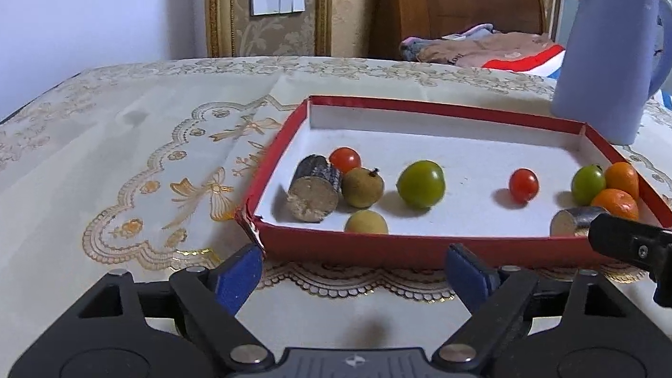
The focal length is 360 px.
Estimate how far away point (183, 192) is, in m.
0.257
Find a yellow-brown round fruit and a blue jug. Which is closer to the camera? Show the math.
Yellow-brown round fruit: at (366, 222), depth ≈ 20.4 cm
Blue jug: at (609, 76), depth ≈ 37.1 cm
Depths: 20.4 < 37.1
Closer: yellow-brown round fruit
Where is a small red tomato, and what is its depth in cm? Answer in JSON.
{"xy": [524, 185], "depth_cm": 25.5}
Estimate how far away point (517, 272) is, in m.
0.095
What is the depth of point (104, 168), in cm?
27.6
